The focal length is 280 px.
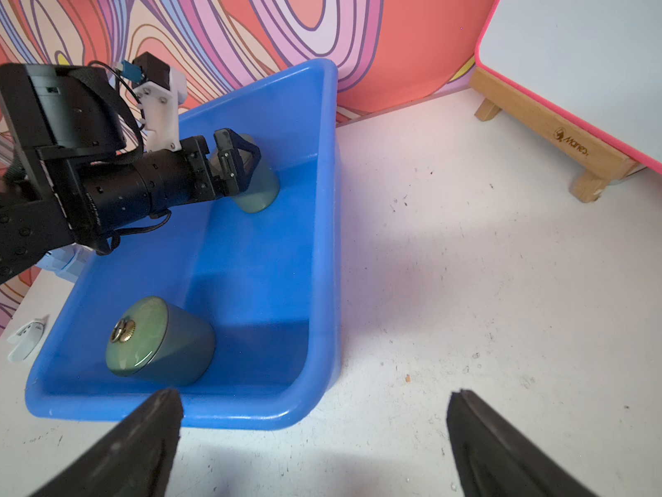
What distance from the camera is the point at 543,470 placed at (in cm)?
6.6

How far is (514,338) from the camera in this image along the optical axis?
256mm

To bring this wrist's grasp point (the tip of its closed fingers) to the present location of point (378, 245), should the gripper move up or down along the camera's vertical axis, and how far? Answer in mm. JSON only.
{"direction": "up", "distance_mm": 54}

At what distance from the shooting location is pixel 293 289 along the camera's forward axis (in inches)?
14.04

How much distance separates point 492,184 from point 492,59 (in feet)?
0.470

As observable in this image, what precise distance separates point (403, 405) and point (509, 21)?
0.403 meters

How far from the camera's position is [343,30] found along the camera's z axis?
419 mm

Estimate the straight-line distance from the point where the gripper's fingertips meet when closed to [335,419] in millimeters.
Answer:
203

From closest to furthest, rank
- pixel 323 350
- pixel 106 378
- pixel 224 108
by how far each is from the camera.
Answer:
pixel 323 350
pixel 106 378
pixel 224 108

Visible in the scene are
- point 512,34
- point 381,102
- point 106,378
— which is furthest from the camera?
point 381,102

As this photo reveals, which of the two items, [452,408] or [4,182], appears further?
[4,182]

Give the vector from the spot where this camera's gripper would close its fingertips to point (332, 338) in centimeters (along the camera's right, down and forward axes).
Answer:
(0.4, 0.6, 9.2)

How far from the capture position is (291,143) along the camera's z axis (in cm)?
45.3

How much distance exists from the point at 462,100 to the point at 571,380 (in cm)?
36.1

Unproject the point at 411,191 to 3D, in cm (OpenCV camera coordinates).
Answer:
(10.4, -7.1, 37.3)

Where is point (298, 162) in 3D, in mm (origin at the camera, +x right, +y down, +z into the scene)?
(-57, -137, 476)

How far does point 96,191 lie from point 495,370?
374 millimetres

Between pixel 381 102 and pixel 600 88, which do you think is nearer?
pixel 600 88

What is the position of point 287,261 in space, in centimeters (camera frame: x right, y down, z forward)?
(-6.2, 1.7, 38.3)

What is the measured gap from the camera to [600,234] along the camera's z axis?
275 mm

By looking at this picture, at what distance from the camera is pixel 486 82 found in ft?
1.138

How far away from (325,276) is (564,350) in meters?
0.211

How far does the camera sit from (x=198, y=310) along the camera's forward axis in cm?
39.1

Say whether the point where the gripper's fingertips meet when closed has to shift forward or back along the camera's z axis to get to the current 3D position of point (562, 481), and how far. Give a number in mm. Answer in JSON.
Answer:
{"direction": "back", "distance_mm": 31}

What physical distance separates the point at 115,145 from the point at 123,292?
0.625 feet

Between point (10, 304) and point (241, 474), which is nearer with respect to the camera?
point (241, 474)

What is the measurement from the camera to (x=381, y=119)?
18.34 inches
